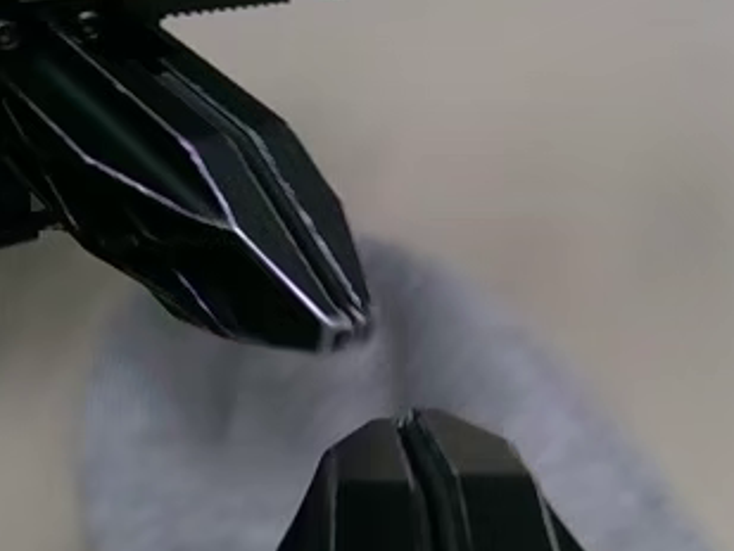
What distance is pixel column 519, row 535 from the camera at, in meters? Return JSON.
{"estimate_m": 0.069}
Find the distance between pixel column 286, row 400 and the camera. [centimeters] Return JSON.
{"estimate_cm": 15.5}
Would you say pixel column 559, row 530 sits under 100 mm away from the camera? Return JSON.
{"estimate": true}
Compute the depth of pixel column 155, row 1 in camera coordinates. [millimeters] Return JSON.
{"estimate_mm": 157}
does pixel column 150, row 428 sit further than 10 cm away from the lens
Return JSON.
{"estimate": true}
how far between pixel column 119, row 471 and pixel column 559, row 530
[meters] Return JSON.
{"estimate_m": 0.100}
